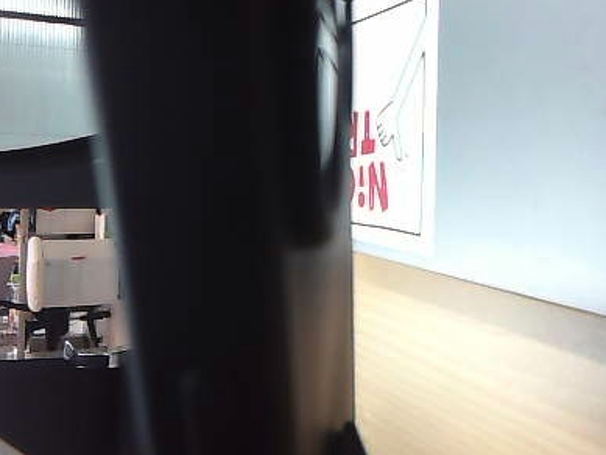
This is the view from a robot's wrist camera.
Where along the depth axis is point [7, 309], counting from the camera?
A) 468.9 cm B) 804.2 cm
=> A
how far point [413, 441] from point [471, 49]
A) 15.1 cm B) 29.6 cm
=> A
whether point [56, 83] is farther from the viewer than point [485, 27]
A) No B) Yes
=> B
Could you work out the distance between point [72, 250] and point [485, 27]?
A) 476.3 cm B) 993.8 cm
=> A
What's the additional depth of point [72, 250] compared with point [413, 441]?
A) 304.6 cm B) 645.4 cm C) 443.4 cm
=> C
